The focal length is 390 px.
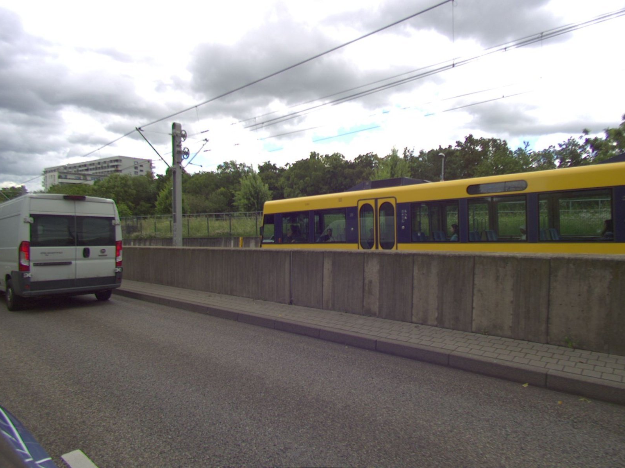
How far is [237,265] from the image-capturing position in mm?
8696

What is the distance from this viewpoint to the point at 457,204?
12.8 metres

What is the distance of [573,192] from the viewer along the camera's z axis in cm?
880

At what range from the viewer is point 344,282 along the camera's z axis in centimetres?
661

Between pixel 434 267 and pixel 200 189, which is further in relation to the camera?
pixel 200 189

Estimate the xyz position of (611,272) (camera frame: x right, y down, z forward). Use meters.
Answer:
(3.24, 0.40, 4.15)

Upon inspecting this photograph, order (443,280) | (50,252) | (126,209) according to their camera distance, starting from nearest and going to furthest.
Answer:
(443,280), (50,252), (126,209)

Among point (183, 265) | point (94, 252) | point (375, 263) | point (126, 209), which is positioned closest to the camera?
point (375, 263)

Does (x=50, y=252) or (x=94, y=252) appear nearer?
(x=50, y=252)

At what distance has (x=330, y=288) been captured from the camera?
6883 millimetres

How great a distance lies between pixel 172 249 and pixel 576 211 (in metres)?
9.96

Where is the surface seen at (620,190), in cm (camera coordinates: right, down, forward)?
(815, -111, 1014)

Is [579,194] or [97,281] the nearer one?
[97,281]

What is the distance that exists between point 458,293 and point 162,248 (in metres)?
8.40

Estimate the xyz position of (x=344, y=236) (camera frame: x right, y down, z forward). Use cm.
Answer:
(114, 9, 1371)

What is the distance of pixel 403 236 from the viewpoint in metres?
13.9

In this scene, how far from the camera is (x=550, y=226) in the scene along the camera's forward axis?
9066 millimetres

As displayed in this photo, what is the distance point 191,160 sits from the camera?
20.0 meters

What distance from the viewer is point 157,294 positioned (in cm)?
970

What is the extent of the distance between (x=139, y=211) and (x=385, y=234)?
22.9ft

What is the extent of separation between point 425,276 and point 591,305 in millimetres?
2004

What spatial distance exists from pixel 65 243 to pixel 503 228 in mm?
9724

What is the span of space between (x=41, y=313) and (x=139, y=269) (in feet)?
6.10
